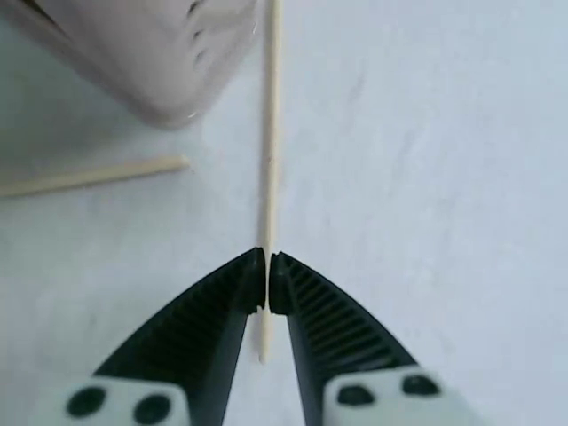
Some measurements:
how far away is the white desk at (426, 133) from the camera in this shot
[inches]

7.8in, roughly.

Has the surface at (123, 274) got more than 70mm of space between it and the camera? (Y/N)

Y

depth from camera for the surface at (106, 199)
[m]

Approximately 0.173m.

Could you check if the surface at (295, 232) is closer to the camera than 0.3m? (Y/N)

Y

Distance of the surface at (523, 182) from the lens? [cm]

About 20.6cm from the camera.

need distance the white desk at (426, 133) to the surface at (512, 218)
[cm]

It comes to 6.3cm.

